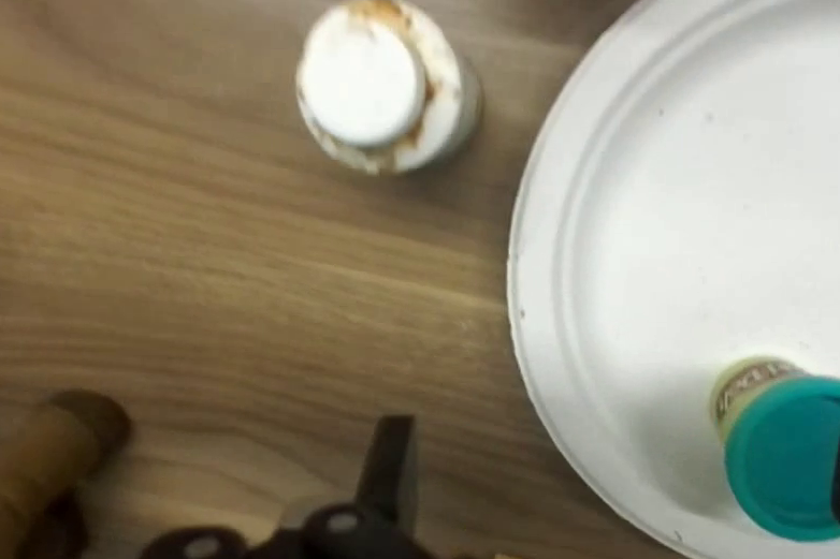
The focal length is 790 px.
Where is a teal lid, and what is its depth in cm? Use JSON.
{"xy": [784, 435], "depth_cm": 23.8}
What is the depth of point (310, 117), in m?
0.185
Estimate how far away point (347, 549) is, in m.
0.108
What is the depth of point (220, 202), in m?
0.282
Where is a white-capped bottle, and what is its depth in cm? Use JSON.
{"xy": [388, 88], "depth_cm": 17.7}
